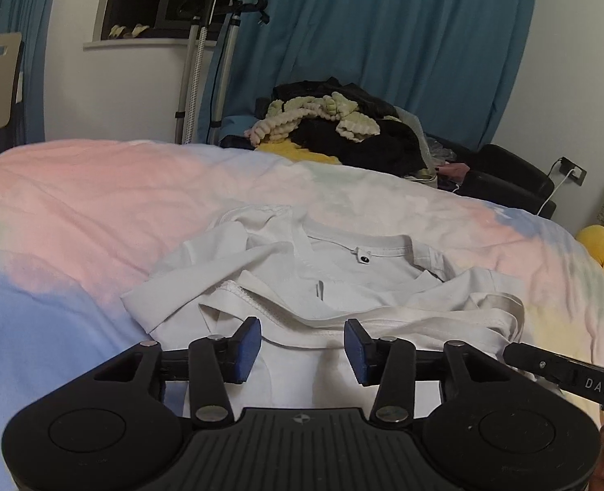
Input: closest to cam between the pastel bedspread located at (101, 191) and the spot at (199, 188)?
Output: The pastel bedspread located at (101, 191).
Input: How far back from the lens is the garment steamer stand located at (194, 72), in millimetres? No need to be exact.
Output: ~922 mm.
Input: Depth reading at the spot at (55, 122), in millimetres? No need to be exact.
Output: ~1136 mm.
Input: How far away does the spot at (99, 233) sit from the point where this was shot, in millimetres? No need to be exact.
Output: ~252 mm.
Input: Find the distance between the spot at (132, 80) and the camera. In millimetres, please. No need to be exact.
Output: ~1157 mm.
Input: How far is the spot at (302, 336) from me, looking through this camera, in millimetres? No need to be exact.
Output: ~190 mm.
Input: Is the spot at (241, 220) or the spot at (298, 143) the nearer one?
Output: The spot at (241, 220).
